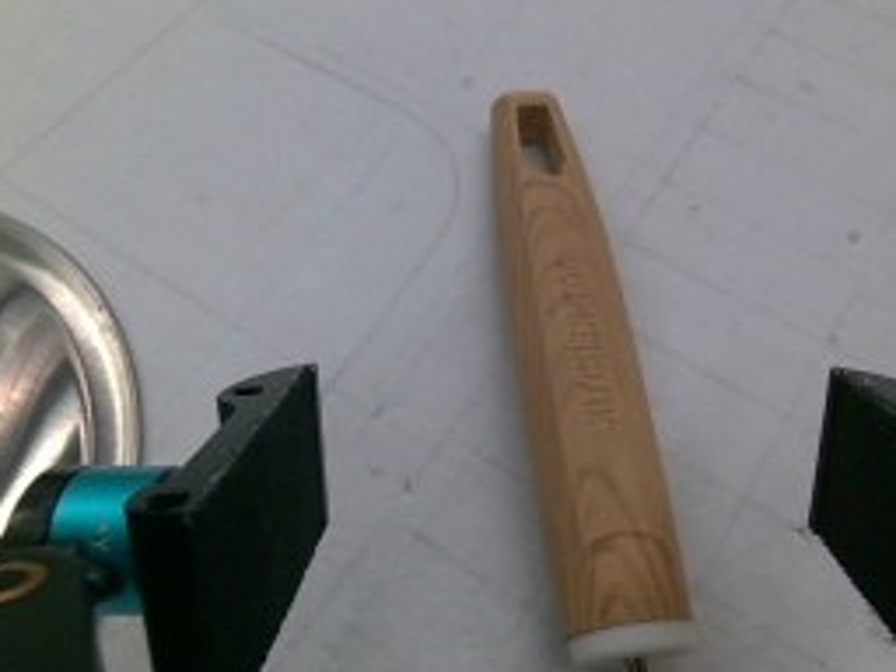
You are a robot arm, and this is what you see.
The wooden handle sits 0.131 meters from the camera.
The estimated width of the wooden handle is 0.021 meters.
